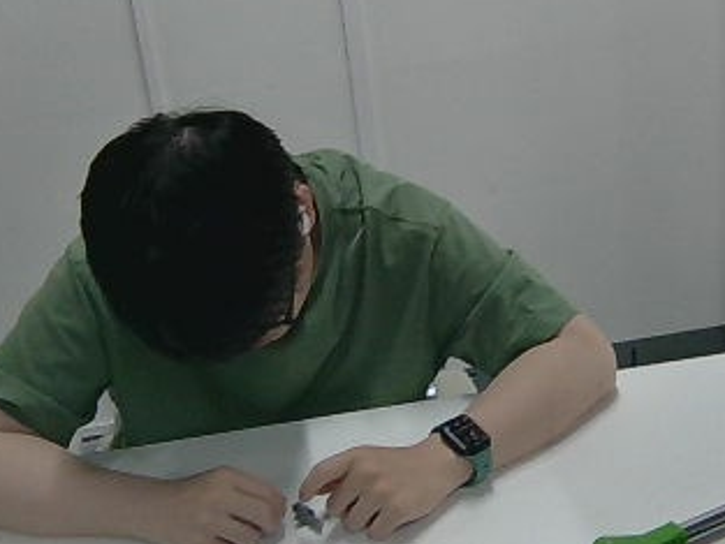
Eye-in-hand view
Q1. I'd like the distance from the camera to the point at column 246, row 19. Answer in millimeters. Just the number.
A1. 2211

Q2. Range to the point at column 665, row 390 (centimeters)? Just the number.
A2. 114.4

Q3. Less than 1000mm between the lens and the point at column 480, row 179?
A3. nope

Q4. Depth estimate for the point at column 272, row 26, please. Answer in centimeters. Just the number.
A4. 222.1

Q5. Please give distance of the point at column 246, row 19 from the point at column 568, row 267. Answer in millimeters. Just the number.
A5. 932

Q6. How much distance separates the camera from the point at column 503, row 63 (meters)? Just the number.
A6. 2.297

